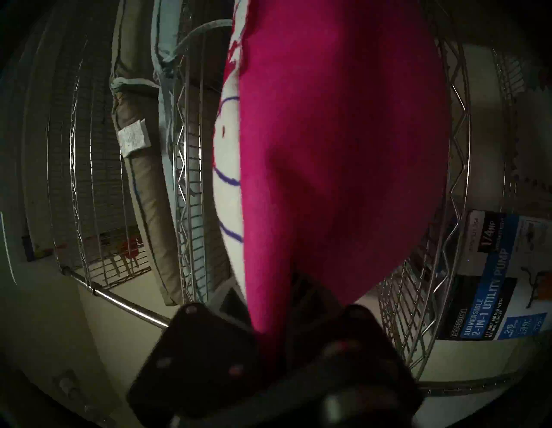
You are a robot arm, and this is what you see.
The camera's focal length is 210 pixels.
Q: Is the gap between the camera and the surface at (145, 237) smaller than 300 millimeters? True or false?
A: False
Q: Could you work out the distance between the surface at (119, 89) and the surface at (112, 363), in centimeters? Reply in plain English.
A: The Euclidean distance from the surface at (119, 89) to the surface at (112, 363) measures 237.9 centimeters.
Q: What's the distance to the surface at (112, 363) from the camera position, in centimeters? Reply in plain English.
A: Seen from the camera, the surface at (112, 363) lies at a depth of 156.1 centimeters.
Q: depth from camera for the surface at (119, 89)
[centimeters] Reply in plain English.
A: The surface at (119, 89) sits 35.8 centimeters from the camera.
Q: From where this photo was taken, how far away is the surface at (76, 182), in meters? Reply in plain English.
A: Looking through the camera, the surface at (76, 182) is about 0.436 meters away.
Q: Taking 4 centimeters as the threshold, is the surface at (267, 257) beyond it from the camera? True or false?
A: True
